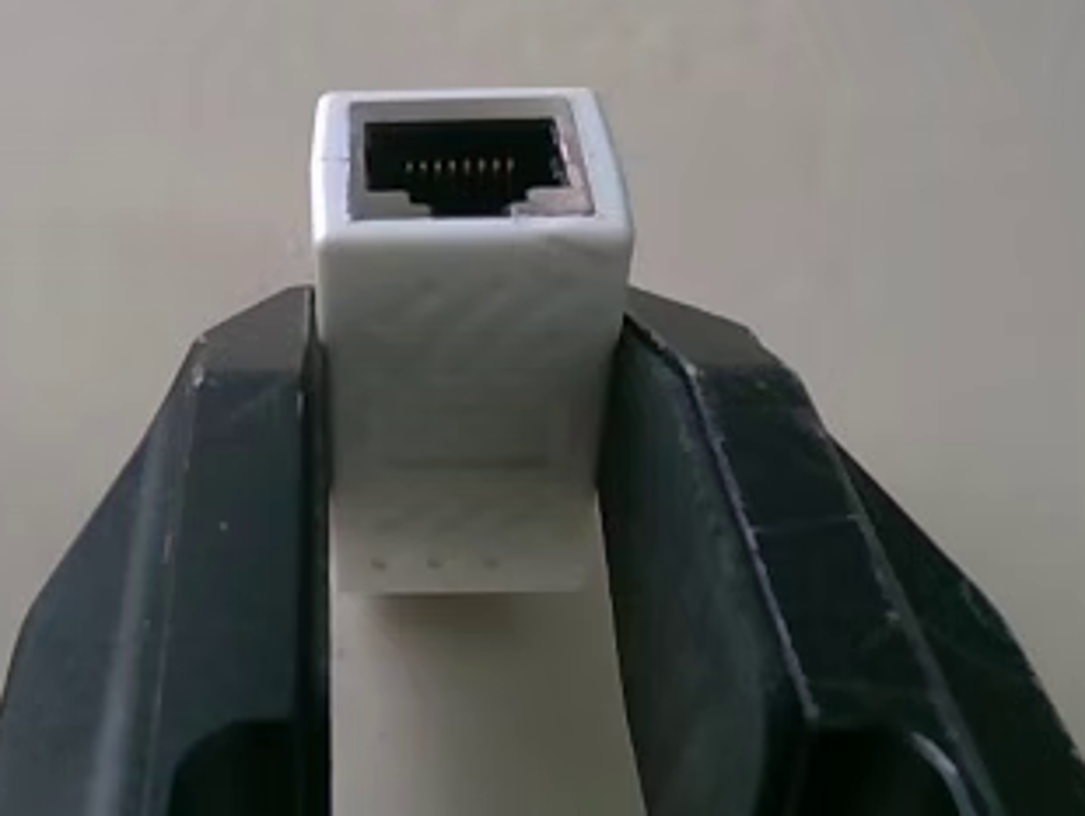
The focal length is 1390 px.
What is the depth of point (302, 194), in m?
0.136
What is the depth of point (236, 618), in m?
0.063
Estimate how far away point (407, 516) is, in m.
0.098
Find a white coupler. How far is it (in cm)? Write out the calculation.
Position in the image: (460, 239)
Edges: (322, 345), (616, 338)
Apparent span = sqrt((616 - 322)^2 + (345 - 338)^2) = 294 px
Physical span: about 1.9 cm
Depth = focal length * physical span / apparent span = 1390 * 1.9 / 294 = 9.0 cm
